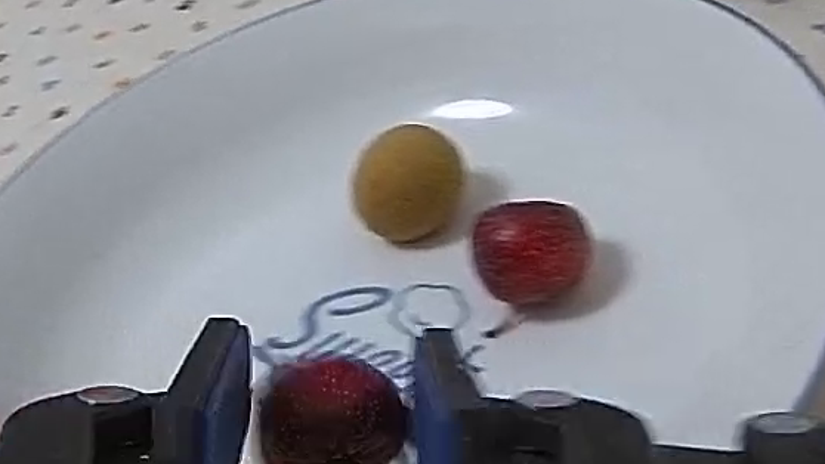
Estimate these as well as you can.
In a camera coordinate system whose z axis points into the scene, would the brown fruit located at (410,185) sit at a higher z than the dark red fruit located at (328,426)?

yes

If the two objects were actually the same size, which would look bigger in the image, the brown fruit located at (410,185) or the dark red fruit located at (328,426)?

the dark red fruit

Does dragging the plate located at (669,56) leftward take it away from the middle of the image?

no

